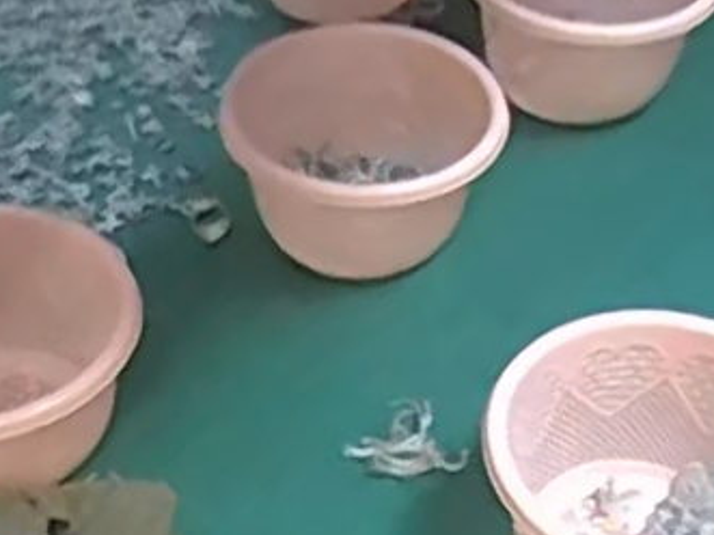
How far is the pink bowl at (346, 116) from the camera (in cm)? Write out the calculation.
Opposite edges: (220, 130), (511, 130)
Physical span: about 16.3 cm
Span in the image = 511 - 220 = 291 px
Focal length: about 1340 px
Depth = focal length * physical span / span in the image = 1340 * 16.3 / 291 = 75.1 cm
